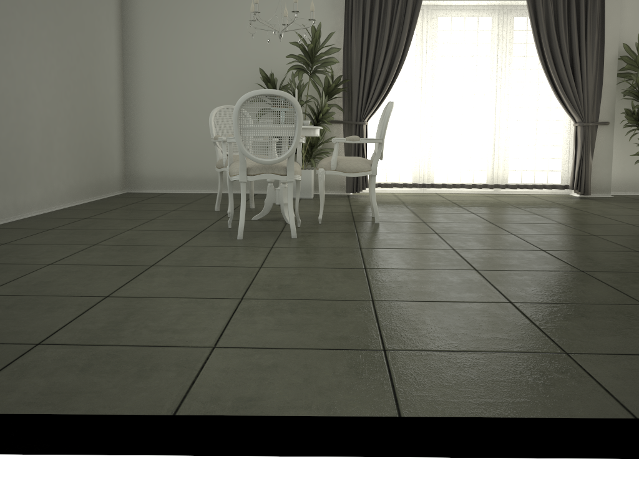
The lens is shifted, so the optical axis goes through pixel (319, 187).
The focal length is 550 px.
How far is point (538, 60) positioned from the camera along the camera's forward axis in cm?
699

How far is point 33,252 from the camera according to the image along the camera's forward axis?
3438 millimetres

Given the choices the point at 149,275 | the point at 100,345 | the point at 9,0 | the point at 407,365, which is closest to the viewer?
the point at 407,365

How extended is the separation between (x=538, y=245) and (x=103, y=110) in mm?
5173

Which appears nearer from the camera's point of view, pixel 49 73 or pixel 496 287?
pixel 496 287

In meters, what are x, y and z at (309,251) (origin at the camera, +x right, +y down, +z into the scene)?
(-0.06, 0.41, 3.53)

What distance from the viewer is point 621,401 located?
1.52 metres

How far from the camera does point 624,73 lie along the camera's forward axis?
7151mm

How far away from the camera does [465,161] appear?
7190mm

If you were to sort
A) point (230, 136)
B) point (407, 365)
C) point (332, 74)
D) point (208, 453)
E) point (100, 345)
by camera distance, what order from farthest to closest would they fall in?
point (332, 74) → point (230, 136) → point (100, 345) → point (407, 365) → point (208, 453)

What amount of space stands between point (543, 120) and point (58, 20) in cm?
577

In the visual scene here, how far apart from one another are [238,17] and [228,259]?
4684 mm

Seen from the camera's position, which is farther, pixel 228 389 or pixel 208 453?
pixel 228 389

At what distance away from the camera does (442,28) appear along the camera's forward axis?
7008 mm

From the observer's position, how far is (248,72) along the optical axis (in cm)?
719

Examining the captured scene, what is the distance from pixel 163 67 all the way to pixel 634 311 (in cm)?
630

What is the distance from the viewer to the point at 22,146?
16.2ft

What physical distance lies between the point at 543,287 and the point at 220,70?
549 centimetres

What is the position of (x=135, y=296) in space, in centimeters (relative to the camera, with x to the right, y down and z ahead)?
(-84, 50, 250)

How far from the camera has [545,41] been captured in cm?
679

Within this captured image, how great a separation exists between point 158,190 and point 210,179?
710mm

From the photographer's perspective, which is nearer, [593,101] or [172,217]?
[172,217]

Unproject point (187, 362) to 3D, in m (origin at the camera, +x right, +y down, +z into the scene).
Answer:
(-0.42, 0.56, 1.77)
